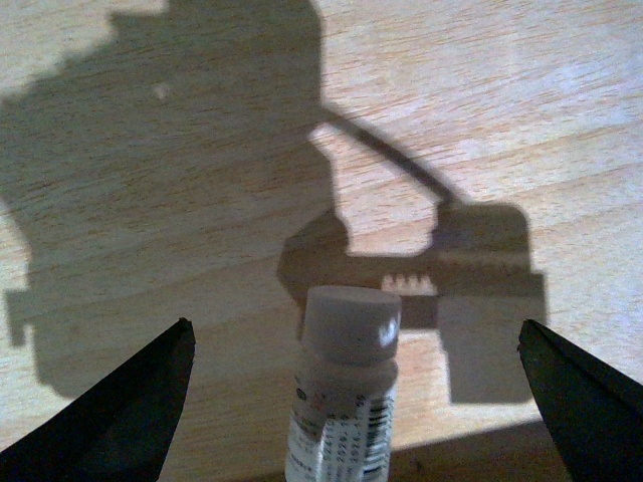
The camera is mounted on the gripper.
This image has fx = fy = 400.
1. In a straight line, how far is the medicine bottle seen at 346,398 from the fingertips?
1.5 centimeters
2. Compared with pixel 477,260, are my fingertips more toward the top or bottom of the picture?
bottom
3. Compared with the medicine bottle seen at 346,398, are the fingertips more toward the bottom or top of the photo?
top
